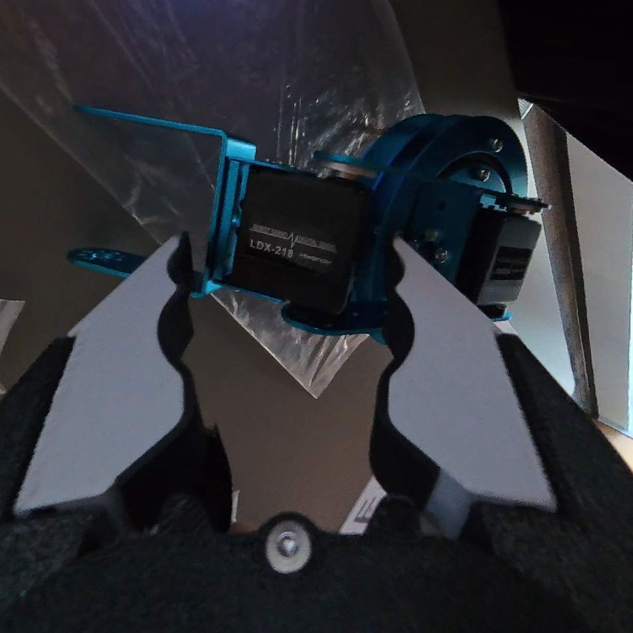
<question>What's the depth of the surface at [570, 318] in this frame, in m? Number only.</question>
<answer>3.033</answer>
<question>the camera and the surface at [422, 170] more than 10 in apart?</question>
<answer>no</answer>
